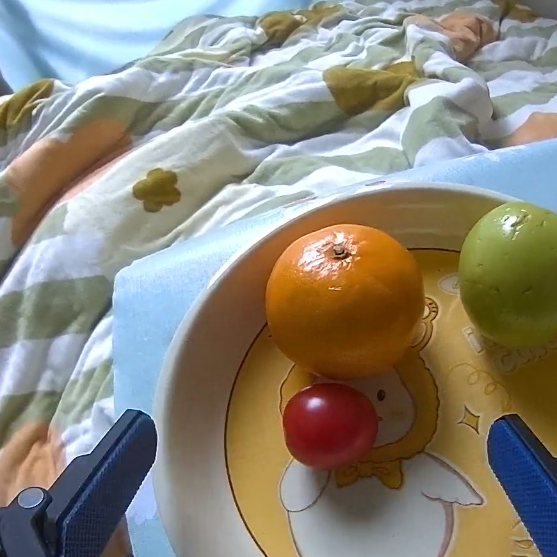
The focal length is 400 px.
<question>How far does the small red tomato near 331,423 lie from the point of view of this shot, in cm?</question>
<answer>12.4 centimetres</answer>
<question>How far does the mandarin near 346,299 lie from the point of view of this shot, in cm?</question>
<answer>12.3 centimetres</answer>
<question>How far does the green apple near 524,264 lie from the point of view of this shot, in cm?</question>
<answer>12.0 centimetres</answer>
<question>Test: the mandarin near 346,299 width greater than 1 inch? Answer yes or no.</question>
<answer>Yes</answer>
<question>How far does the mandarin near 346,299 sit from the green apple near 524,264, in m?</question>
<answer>0.062 metres</answer>
